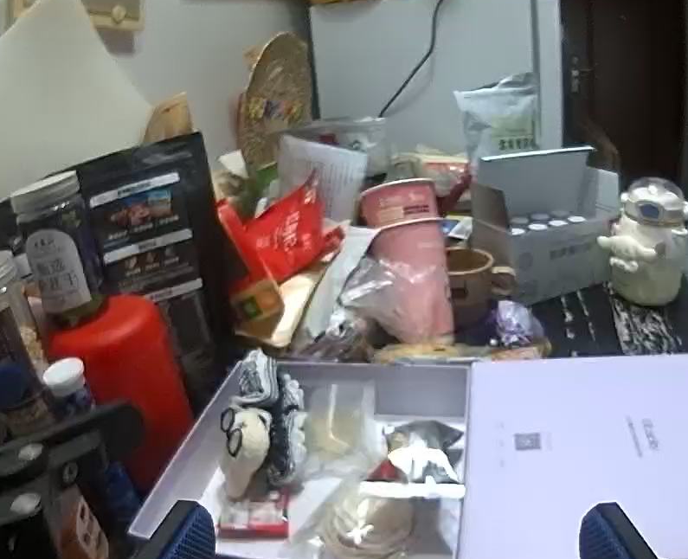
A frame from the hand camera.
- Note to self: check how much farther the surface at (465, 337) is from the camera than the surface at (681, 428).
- 11.7in
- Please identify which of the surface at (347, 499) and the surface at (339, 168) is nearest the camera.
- The surface at (347, 499)
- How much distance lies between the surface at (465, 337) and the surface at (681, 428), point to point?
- 12.4in
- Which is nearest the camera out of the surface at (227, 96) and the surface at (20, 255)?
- The surface at (20, 255)
